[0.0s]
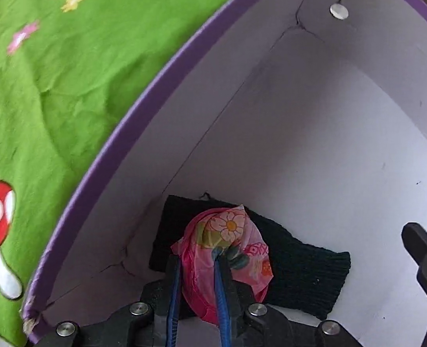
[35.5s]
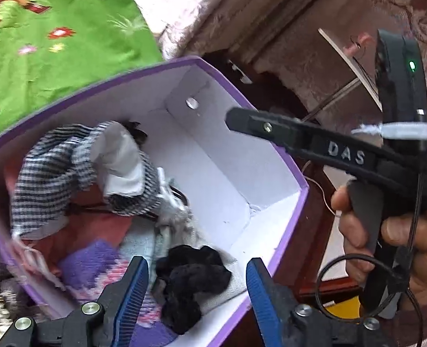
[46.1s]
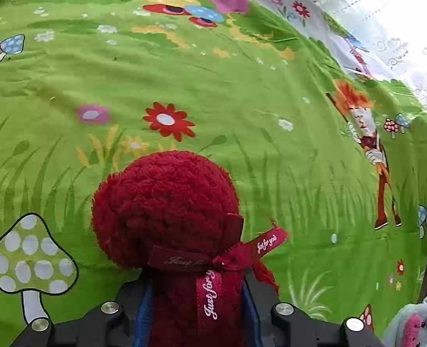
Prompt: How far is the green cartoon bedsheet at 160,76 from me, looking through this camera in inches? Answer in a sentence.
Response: The green cartoon bedsheet at 160,76 sits about 7.7 in away.

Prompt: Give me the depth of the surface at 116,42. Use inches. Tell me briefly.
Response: 7.5 in from the camera.

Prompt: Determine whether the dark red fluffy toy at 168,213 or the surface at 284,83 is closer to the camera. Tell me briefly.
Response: the dark red fluffy toy at 168,213

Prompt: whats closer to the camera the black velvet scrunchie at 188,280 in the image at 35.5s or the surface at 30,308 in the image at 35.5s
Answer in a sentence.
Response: The surface at 30,308 in the image at 35.5s is the nearer one.

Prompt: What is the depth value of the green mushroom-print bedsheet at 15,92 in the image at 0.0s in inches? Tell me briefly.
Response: Somewhere near 3.1 in.

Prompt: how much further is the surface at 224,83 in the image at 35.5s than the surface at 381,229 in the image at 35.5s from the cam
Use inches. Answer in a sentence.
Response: The surface at 224,83 in the image at 35.5s sits 6.9 in further back.

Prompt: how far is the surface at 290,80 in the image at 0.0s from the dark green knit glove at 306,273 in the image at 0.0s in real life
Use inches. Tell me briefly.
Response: approx 6.4 in

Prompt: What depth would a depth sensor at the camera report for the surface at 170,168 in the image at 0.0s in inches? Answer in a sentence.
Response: It's roughly 6.3 in from the lens.

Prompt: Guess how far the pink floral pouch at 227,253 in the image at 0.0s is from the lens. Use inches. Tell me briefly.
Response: Close to 4.8 in.

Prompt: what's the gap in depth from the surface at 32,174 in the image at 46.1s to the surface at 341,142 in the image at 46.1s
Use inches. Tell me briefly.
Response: 6.6 in, approximately.

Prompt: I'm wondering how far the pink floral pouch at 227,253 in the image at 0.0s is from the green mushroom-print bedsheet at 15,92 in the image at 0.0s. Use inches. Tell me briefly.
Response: 5.3 in or so.

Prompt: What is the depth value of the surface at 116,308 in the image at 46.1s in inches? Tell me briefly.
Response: Approximately 2.7 in.

